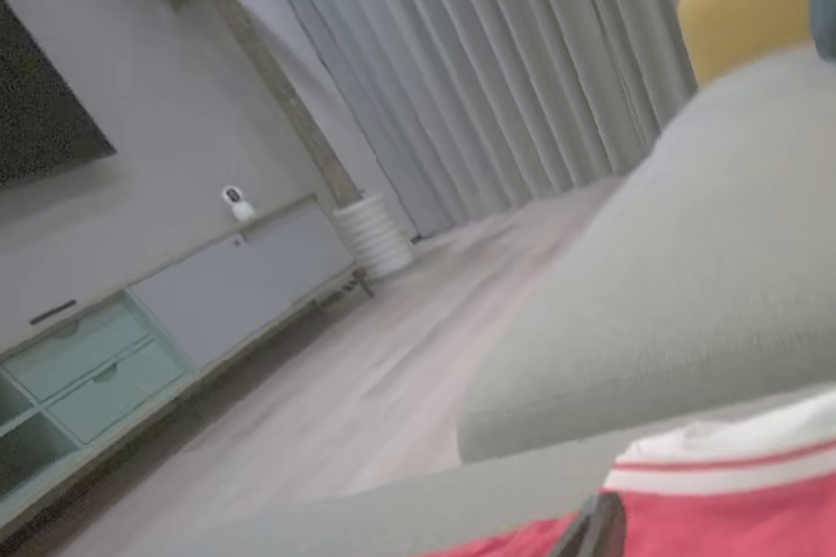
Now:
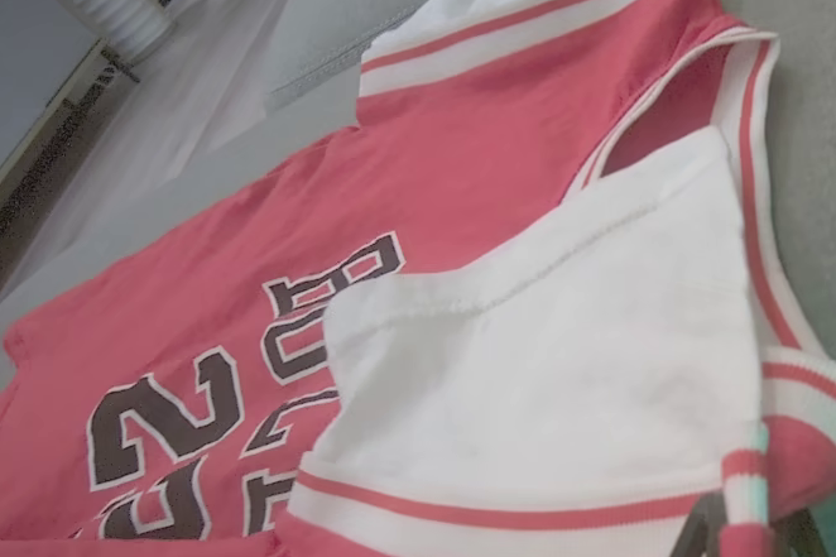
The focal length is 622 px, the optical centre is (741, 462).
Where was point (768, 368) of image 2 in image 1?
out of view
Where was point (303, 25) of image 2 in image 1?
[515, 365]
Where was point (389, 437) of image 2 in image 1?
out of view
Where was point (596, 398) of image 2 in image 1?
out of view
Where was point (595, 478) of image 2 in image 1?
out of view
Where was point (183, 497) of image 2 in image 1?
out of view
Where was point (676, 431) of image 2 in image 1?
out of view
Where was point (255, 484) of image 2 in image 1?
out of view
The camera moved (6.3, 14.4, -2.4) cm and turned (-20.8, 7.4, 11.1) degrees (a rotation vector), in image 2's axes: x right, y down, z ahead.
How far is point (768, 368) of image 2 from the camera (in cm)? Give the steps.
In image 1: out of view, so can't triangulate
Estimated depth ≈ 12.2 cm
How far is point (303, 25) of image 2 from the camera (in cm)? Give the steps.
In image 1: (515, 365)
Lens distortion: too large to triangulate
Estimated depth ≈ 53.8 cm
